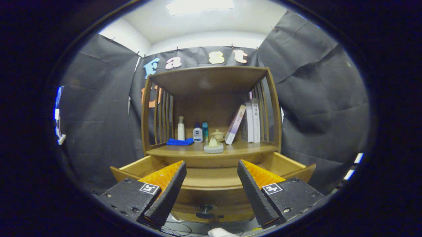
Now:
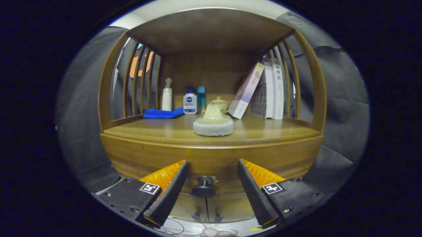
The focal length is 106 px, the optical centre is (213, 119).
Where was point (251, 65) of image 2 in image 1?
[238, 105]
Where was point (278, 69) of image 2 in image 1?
[256, 107]
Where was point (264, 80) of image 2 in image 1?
[246, 117]
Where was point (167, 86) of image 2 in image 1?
[180, 122]
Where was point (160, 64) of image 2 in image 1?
[173, 102]
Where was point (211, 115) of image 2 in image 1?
[212, 143]
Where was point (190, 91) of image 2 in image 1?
[197, 126]
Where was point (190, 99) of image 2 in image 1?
[197, 132]
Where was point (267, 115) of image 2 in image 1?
[248, 140]
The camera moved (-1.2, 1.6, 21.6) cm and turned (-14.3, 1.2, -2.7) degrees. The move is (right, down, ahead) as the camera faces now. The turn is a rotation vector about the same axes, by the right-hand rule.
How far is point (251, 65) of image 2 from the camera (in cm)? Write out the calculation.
Match in image 1: (238, 105)
Lens distortion: too large to triangulate
Depth ≈ 45.1 cm
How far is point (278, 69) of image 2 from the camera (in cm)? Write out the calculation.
Match in image 1: (256, 107)
Lens distortion: too large to triangulate
Depth ≈ 28.7 cm
